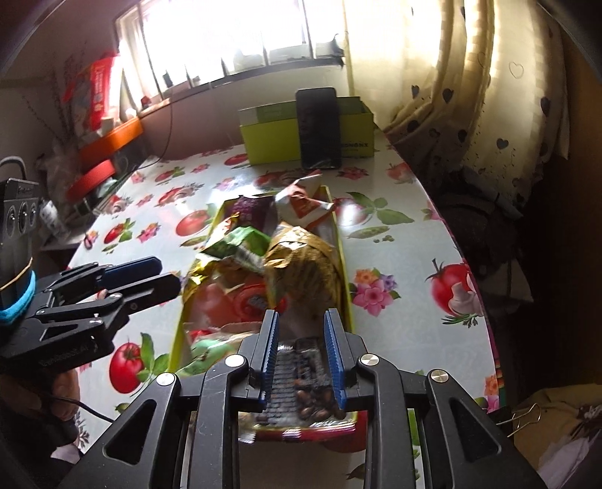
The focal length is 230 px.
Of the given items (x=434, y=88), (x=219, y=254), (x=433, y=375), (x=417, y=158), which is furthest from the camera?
(x=417, y=158)

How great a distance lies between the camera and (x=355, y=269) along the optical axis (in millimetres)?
245

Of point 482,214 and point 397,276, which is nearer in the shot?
point 397,276

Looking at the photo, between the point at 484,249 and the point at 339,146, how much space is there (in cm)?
44.0

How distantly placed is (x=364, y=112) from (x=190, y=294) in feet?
1.419

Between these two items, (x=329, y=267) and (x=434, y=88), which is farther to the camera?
(x=434, y=88)

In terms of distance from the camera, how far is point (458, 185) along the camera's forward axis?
0.545 m

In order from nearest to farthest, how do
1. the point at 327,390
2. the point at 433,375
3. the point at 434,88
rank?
1. the point at 433,375
2. the point at 327,390
3. the point at 434,88

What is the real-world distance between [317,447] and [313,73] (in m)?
0.781

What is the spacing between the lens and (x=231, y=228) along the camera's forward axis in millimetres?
271

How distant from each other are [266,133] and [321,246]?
0.351 metres

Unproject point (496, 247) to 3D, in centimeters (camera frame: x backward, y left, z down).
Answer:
(-44.6, -51.2, -2.1)

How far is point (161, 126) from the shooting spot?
0.661 meters

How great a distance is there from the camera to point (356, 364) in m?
0.076

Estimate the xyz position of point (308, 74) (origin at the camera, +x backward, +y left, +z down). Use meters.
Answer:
(-0.525, -0.024, -0.529)

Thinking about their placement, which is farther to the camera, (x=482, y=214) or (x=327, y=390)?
(x=482, y=214)

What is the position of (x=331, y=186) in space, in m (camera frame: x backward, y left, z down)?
(-0.370, -0.051, -0.115)

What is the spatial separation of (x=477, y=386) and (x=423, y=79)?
0.711 metres

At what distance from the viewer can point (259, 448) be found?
0.444ft

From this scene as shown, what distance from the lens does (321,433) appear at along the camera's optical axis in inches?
4.48

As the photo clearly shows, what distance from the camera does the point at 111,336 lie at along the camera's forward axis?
0.274 ft

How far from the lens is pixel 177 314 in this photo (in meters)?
0.237

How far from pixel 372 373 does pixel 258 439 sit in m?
0.102
